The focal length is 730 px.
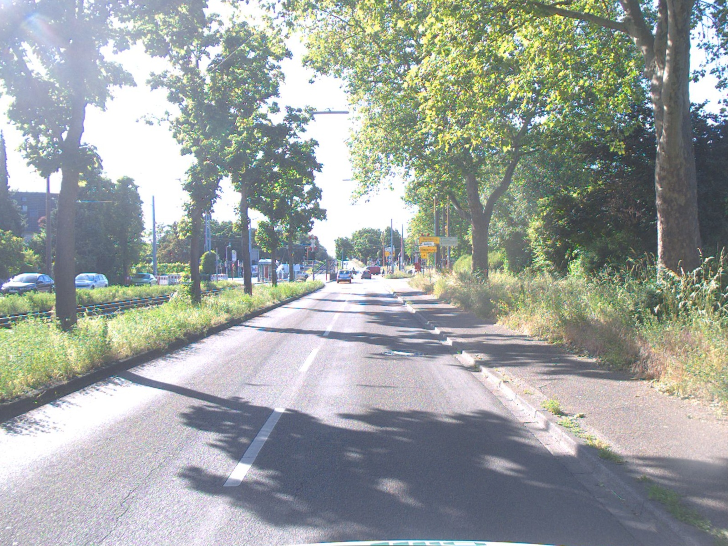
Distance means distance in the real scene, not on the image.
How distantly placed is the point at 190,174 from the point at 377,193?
568 inches

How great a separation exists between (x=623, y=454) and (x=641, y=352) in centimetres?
443

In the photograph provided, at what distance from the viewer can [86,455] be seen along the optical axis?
6.16 m

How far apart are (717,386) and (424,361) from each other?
17.6ft

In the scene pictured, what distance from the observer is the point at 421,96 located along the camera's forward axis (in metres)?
16.6

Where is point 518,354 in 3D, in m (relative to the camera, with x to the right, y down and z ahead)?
(2.58, 1.30, 12.22)

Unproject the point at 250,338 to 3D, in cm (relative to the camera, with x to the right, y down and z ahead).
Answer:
(-251, 138, 1633)

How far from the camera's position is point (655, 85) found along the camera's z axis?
11.4m

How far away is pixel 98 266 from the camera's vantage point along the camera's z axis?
67.6 meters

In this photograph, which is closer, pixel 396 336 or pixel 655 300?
pixel 655 300

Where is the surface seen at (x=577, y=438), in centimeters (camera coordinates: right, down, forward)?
(187, 139, 639)

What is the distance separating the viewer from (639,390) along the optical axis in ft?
27.3

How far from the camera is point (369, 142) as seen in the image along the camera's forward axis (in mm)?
32074

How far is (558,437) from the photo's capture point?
679 cm

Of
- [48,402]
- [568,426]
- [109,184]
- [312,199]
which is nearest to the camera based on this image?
[568,426]

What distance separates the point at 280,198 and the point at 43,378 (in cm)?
3299

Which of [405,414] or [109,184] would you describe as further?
[109,184]

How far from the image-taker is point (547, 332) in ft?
48.8

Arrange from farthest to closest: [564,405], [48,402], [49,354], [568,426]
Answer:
[49,354]
[48,402]
[564,405]
[568,426]

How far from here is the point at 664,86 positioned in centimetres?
1077

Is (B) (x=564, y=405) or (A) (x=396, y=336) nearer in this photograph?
(B) (x=564, y=405)

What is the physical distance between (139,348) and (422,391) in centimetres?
561

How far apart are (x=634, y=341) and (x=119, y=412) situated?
6830 mm
